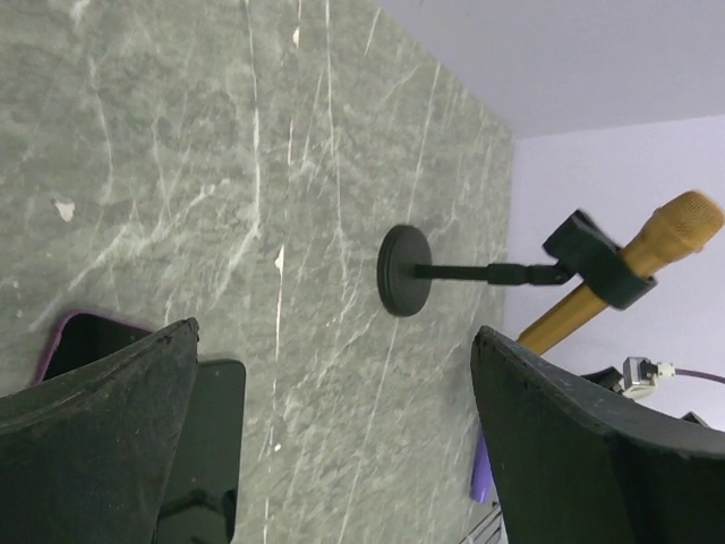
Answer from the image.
Prompt: left or right for the phone
Response: left

Prompt: How far does the hand need to go straight ahead to be even with the phone?
Response: ~1.2 cm

